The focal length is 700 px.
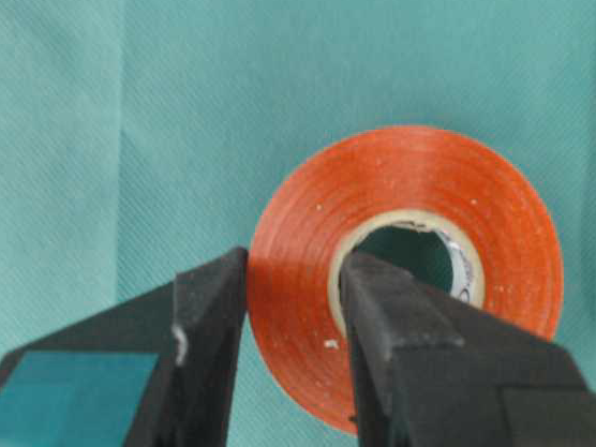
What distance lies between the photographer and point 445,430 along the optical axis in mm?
78

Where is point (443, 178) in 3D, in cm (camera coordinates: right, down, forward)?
(3.2, -1.0, 15.2)

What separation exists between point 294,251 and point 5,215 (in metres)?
0.087

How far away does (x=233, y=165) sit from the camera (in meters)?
0.191

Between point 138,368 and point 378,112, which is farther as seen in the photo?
point 378,112

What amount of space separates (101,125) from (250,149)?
0.133 feet

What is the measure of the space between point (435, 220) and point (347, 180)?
21 mm

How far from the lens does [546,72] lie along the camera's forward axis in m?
0.194

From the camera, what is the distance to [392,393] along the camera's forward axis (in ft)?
0.303

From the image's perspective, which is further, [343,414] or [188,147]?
[188,147]

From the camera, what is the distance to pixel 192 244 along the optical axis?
0.190 meters

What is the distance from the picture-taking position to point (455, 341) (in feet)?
0.306

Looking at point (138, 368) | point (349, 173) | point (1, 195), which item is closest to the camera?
point (138, 368)

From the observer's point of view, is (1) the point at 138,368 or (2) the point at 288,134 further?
(2) the point at 288,134

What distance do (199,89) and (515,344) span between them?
0.410 ft

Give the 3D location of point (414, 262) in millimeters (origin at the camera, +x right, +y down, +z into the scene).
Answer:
(31, 10, 183)

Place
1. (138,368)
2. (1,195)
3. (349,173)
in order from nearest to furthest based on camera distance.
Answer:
(138,368) < (349,173) < (1,195)

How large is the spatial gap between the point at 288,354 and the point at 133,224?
65mm

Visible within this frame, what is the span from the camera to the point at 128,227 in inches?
7.44

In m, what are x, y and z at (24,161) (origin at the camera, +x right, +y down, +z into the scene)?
(-0.074, -0.017, 0.188)

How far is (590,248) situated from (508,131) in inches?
1.57

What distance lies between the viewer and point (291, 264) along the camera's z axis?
14.8 centimetres

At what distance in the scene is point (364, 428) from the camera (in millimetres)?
119
